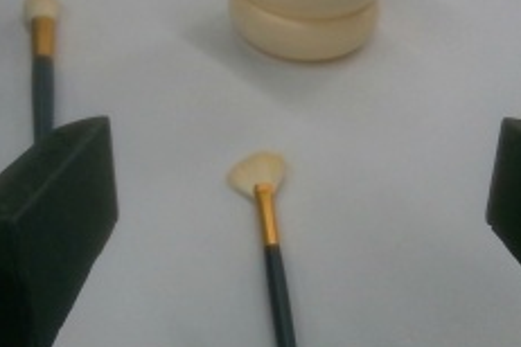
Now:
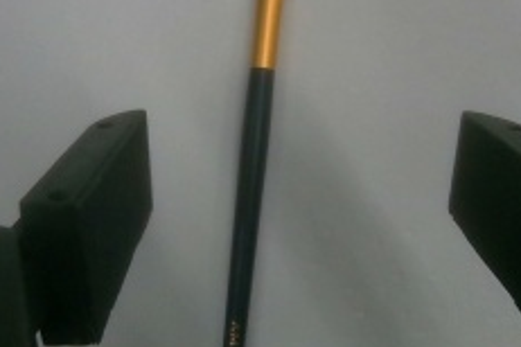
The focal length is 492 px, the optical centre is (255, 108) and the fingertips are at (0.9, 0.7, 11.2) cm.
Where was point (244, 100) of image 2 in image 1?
[264, 272]
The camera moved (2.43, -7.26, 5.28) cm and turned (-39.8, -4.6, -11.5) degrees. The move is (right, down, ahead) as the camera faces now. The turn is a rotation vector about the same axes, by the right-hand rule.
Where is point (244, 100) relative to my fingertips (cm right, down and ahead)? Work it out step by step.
Same point in image 1: (264, 272)
Lens distortion: small
With the camera's turn undone = (264, 272) rotated by (39.8, 4.6, 11.5) degrees = (308, -79)
Disparity in y = -79 − 100 = -179 px
Pixels from centre = -79 − 108 = -187 px
Depth = (focal length × move down − pixels from centre × move ahead) / disparity = (492 × (-7.26) − (-187) × 5.28) / (-179) = (-3571.92 − (-987.36)) / (-179) = -2584.56 / (-179) = 14.4 cm
Right of the camera = (x − centre x) × depth / focal length = (244 − 255) × 14.4 / 492 = -0.3 cm
Down from the camera = (y − centre y) × depth / focal length = (100 − 108) × 14.4 / 492 = -0.2 cm
From the fingertips = (right, down, depth) − fingertips = (-0.3, -0.2, 14.4) − (0.9, 0.7, 11.2) = (-1.2, -0.9, 3.2) cm
Would closing now pinch that exact spot? no
